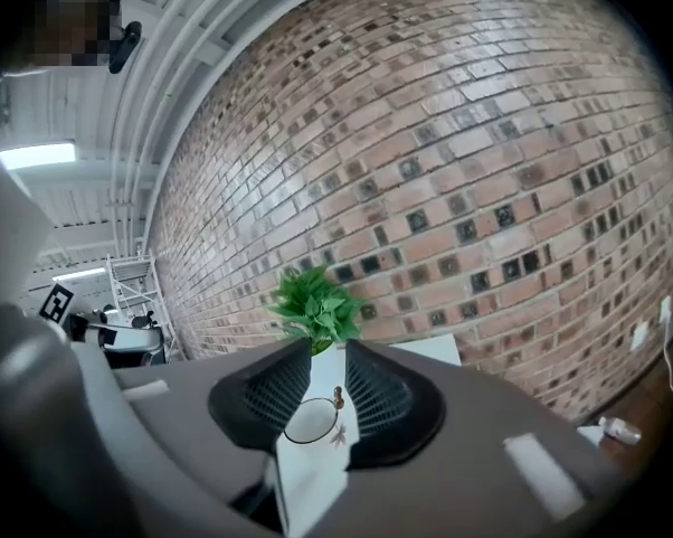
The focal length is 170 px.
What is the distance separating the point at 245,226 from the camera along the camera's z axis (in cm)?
60.8

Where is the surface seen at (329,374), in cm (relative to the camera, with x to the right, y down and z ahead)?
(-1.6, 25.1, 37.1)

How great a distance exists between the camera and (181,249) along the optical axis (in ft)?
3.242

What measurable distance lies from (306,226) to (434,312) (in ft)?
1.379

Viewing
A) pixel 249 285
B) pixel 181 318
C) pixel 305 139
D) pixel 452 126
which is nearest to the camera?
pixel 452 126

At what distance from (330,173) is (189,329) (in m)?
1.828

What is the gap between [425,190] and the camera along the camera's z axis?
1.116 ft

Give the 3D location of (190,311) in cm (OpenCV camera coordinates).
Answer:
(-120.5, 37.3, 112.3)

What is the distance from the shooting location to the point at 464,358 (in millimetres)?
370

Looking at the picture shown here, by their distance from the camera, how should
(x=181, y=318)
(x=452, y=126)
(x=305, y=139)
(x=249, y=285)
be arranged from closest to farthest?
(x=452, y=126)
(x=305, y=139)
(x=249, y=285)
(x=181, y=318)

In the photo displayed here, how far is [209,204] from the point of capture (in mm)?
705

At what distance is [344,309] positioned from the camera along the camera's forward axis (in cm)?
37.7

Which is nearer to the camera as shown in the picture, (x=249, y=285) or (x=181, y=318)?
(x=249, y=285)

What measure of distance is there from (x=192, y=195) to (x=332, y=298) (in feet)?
3.577

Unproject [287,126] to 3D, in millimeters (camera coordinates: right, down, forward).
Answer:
(-160, -472, 442)

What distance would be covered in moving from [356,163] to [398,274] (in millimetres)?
303

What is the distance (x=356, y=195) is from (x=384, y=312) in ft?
1.044

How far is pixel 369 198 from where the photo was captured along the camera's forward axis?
1.303 feet

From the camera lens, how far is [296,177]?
0.469 metres

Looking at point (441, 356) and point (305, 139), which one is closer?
point (441, 356)

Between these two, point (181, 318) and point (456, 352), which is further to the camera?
point (181, 318)

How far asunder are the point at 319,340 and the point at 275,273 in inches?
12.07

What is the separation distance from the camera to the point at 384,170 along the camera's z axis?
36.7 cm
